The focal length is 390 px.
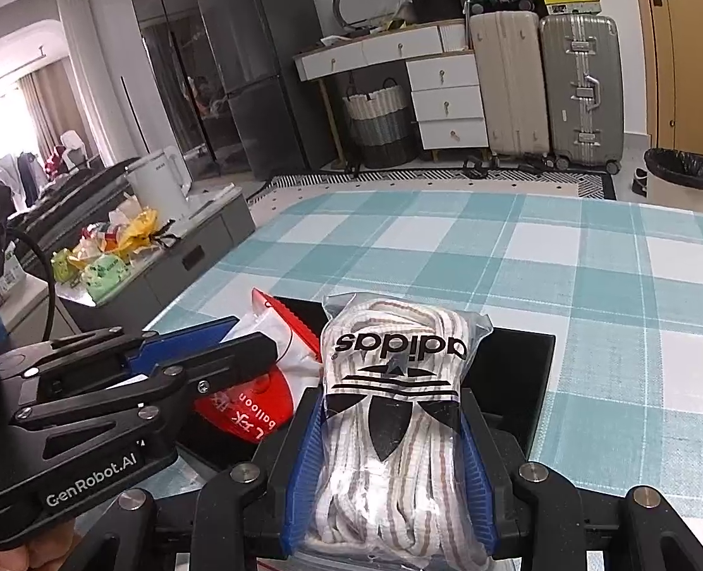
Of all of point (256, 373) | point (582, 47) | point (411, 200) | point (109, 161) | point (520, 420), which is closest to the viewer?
point (520, 420)

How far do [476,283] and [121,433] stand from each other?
0.300m

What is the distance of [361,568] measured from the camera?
0.083 meters

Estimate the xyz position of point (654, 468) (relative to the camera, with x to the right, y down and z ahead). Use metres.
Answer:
(0.166, 0.101, 0.148)

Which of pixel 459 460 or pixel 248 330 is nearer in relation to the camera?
pixel 459 460

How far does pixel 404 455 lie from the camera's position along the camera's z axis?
93mm

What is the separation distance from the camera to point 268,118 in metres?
2.187

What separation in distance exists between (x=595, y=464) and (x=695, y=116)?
2.268 metres

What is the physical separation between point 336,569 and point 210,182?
310.5 cm

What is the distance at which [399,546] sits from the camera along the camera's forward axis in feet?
0.252

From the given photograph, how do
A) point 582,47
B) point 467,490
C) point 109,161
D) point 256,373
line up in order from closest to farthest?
point 467,490, point 256,373, point 582,47, point 109,161

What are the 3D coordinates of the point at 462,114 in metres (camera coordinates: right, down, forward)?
(0.507, -0.817, 1.659)

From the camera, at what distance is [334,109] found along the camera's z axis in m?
2.134

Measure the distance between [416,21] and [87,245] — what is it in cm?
167.4

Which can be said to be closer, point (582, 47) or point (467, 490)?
point (467, 490)

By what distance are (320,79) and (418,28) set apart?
0.681m

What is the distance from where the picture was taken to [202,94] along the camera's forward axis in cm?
246.5

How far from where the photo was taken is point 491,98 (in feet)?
5.022

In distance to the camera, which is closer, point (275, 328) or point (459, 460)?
point (459, 460)

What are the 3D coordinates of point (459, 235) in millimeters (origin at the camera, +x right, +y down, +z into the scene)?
(116, -55, 406)

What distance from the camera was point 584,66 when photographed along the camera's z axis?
1194 millimetres

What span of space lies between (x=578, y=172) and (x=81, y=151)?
4.360 meters

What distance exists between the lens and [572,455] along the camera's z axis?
6.96 inches
